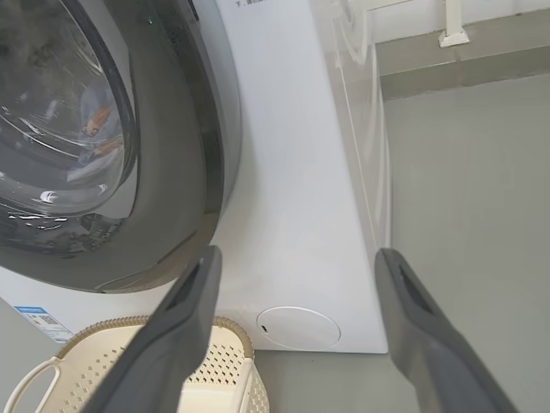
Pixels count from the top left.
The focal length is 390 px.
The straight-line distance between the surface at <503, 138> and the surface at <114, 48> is 0.713 m.
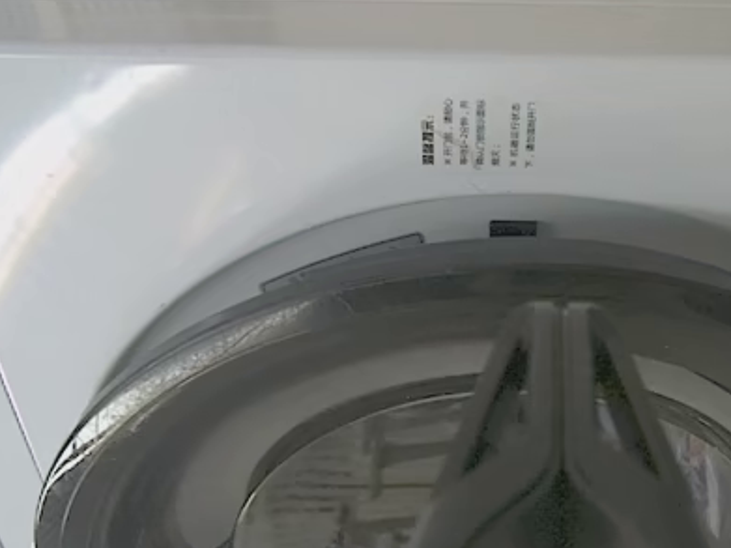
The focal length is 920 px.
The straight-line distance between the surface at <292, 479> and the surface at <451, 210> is 0.168 m.
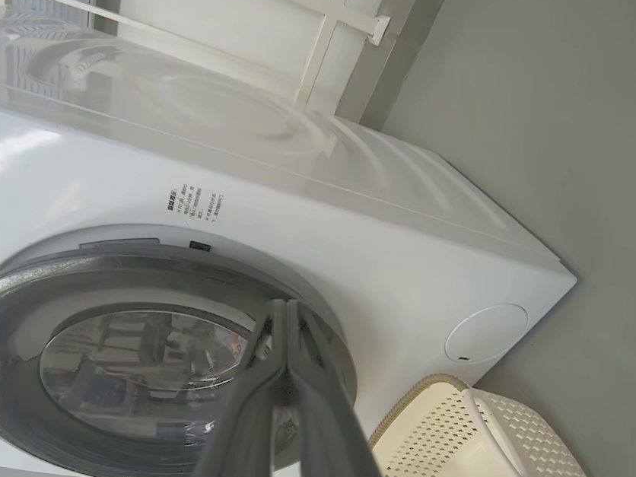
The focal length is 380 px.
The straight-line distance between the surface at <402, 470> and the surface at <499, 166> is 0.484 m.
